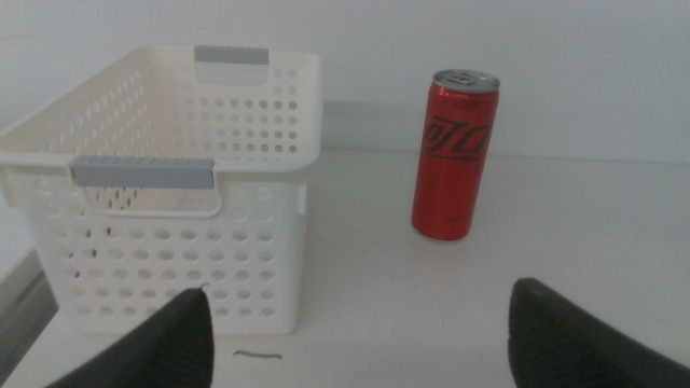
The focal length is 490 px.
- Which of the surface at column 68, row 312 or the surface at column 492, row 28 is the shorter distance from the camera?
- the surface at column 68, row 312
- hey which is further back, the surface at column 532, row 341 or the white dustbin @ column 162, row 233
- the white dustbin @ column 162, row 233
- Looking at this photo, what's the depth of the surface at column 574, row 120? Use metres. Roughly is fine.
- ~0.62 m
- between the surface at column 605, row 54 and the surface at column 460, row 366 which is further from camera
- the surface at column 605, row 54
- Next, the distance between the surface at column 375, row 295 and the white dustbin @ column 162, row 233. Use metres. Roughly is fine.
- ~0.17 m
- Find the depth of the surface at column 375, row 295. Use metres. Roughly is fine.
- ~0.38 m
